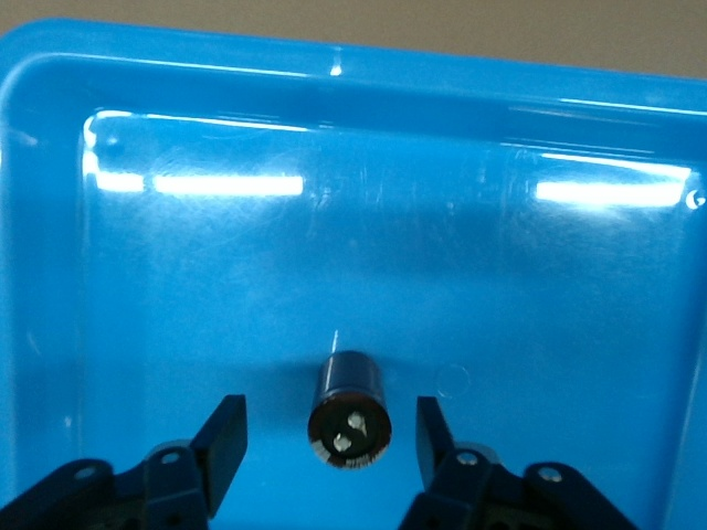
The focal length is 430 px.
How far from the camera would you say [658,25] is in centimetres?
18.3

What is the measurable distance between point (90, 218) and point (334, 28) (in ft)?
0.441

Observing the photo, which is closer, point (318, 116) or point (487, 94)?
point (487, 94)

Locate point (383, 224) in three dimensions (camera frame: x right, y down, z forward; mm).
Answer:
(12, -20, 190)

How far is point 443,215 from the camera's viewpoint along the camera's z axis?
0.191 meters

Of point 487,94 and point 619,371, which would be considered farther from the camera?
point 619,371

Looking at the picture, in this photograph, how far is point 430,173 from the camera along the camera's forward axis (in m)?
0.188

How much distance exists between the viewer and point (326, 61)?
155 millimetres

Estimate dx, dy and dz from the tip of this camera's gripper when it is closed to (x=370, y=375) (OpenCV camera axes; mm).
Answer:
(16, -19, 10)

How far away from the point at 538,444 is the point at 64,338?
22.6 cm

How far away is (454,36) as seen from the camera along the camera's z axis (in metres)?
0.182

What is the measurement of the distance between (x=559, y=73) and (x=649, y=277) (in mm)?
105

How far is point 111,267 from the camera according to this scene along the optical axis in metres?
0.191

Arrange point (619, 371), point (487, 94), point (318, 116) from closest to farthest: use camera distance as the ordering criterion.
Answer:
point (487, 94) → point (318, 116) → point (619, 371)

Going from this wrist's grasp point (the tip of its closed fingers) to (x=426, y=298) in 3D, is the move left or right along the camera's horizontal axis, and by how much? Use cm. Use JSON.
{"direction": "right", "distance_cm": 4.2}

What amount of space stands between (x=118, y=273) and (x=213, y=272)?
4.3cm

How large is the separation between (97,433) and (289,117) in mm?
172

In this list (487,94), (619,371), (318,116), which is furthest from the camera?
(619,371)

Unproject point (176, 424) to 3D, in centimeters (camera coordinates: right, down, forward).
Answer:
(-8.6, 7.4, 20.2)

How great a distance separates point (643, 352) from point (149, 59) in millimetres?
246

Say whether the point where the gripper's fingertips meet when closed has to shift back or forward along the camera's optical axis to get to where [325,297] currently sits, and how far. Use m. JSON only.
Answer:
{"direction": "forward", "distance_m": 0.031}

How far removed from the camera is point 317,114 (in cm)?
18.0

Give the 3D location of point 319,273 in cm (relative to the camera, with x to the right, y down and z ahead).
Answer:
(-1.7, 0.2, 19.3)

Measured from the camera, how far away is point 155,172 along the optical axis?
18.5 centimetres

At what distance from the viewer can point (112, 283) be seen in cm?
19.2

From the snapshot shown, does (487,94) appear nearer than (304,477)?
Yes

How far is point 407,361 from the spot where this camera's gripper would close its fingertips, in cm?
5.3
